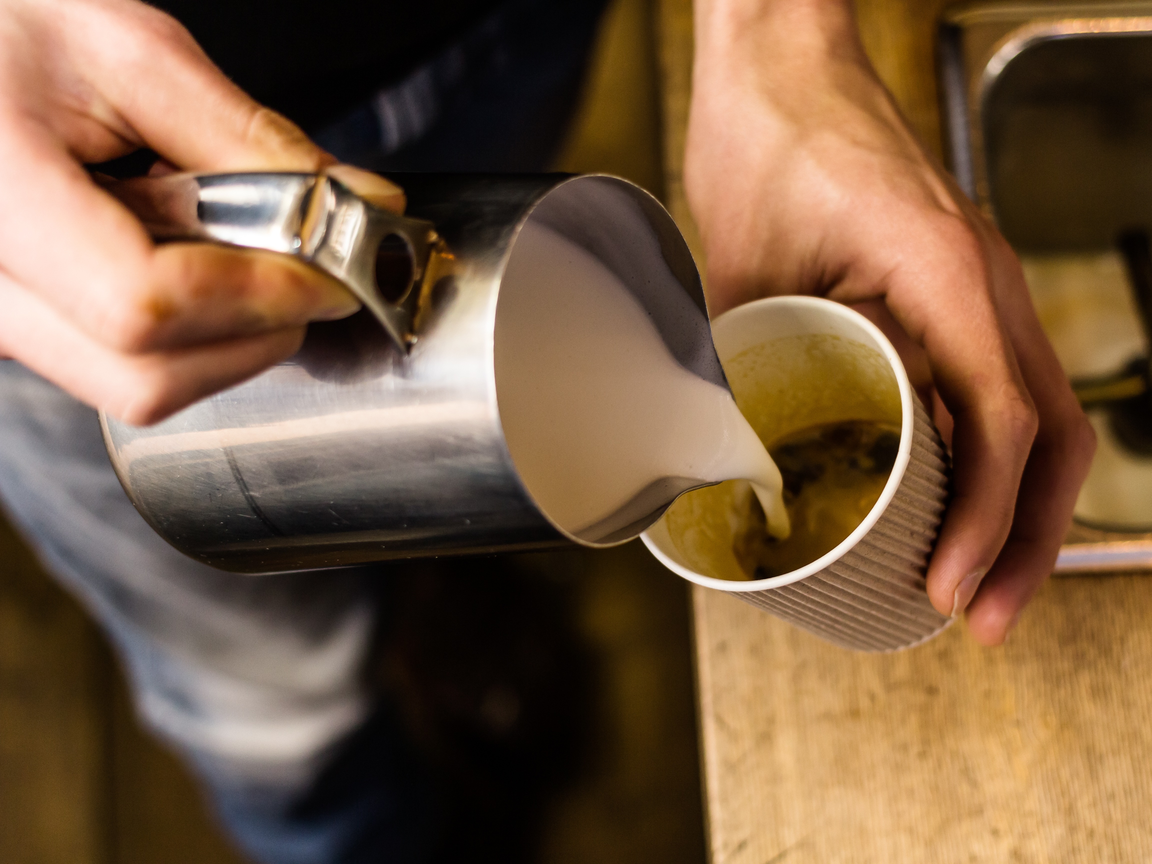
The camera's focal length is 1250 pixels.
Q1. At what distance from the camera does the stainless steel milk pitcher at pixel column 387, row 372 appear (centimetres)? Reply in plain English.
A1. The z-distance from the camera to the stainless steel milk pitcher at pixel column 387, row 372 is 26.1 cm.

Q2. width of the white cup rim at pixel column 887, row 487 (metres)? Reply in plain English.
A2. Side to side, the width of the white cup rim at pixel column 887, row 487 is about 0.071 m.

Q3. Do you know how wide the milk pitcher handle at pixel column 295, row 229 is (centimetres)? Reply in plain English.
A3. In reality, the milk pitcher handle at pixel column 295, row 229 is 1.7 cm wide.

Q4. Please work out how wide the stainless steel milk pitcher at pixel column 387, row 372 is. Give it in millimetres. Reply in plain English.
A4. The stainless steel milk pitcher at pixel column 387, row 372 has a width of 90 mm.

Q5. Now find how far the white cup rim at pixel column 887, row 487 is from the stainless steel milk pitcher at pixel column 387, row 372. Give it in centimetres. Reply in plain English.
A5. A string stretched from the stainless steel milk pitcher at pixel column 387, row 372 to the white cup rim at pixel column 887, row 487 would measure 12.4 cm.

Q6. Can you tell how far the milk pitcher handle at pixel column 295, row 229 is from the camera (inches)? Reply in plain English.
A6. The range from the camera to the milk pitcher handle at pixel column 295, row 229 is 9.7 in.

